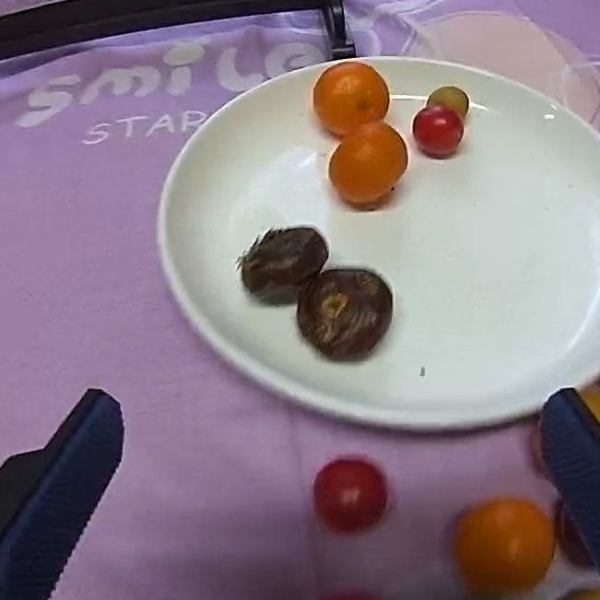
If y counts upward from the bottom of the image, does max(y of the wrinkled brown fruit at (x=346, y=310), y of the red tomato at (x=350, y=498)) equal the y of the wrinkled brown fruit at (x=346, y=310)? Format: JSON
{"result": "yes"}
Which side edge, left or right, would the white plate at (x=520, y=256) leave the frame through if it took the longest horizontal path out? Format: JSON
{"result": "left"}
